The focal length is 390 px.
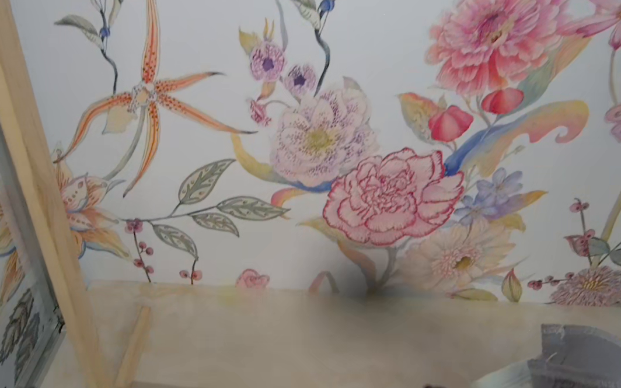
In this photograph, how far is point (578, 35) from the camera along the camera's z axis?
435mm

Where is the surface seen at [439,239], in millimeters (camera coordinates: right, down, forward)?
(156, 54, 545)

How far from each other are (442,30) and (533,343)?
1.256 feet

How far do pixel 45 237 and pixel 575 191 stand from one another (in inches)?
21.99

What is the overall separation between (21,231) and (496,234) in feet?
1.969

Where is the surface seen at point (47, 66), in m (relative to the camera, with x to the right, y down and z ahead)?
(-0.284, -0.130, 0.376)

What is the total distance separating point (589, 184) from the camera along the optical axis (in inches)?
20.63

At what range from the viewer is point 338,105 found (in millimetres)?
440

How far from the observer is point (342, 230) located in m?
0.524

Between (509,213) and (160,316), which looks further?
(509,213)

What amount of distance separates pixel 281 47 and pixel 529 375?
0.330 meters

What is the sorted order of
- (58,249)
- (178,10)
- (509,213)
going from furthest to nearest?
1. (509,213)
2. (178,10)
3. (58,249)

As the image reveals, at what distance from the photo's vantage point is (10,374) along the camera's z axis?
425 mm

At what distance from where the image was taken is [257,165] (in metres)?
0.464

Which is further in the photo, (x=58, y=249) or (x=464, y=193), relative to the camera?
(x=464, y=193)

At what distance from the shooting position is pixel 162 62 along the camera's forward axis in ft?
1.282

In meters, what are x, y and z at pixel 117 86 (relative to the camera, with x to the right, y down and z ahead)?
(-0.211, -0.111, 0.396)

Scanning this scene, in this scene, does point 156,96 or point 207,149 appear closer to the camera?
point 156,96

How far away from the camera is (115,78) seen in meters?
0.392

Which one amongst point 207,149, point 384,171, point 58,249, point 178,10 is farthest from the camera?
point 384,171

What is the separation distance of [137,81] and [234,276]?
280mm

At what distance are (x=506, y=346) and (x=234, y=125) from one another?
0.423 meters

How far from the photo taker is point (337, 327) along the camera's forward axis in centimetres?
53.2
